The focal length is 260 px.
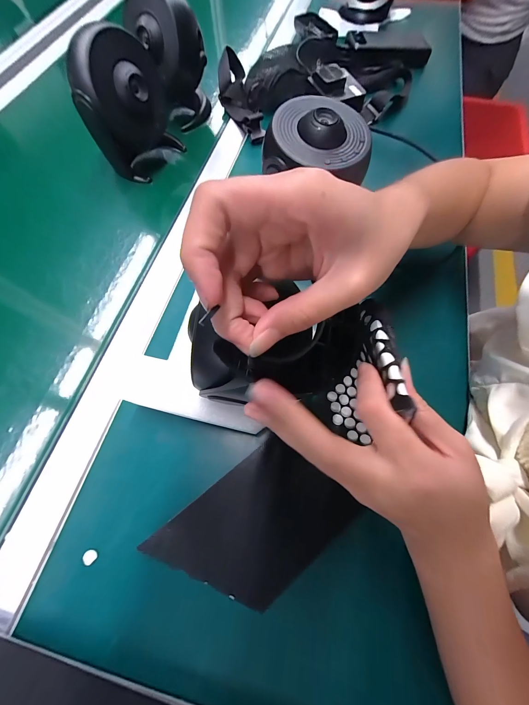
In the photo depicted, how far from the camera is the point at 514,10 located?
0.71 metres

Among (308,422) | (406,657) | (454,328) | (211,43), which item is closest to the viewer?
(308,422)

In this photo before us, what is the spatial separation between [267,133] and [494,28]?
42.27 inches

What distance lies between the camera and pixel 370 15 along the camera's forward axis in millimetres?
563

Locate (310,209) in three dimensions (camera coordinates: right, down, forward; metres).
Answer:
(0.017, -0.053, 0.095)

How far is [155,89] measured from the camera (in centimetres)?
34.5

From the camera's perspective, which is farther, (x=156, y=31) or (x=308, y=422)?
(x=156, y=31)

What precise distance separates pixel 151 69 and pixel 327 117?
0.888 ft

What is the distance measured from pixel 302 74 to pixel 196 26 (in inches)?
7.58

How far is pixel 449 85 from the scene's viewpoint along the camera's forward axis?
763 mm

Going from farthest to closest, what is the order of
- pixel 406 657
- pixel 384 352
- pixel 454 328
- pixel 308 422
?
1. pixel 454 328
2. pixel 406 657
3. pixel 384 352
4. pixel 308 422

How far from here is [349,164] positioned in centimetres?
25.2

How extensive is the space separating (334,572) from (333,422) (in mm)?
160

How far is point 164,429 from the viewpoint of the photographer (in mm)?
269

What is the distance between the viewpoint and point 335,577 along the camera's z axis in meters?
0.26

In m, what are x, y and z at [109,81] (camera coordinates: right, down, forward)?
(-0.188, -0.329, 0.313)

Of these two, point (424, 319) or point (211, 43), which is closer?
point (424, 319)

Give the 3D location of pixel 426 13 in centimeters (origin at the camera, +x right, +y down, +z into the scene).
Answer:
(40.0, -83.5, 63.5)

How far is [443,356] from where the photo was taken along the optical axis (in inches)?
11.69

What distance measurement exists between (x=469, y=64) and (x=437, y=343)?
1032 mm

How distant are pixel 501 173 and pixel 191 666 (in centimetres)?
47.2

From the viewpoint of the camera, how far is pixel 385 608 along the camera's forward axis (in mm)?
242

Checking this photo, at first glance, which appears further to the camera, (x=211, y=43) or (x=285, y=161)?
(x=211, y=43)
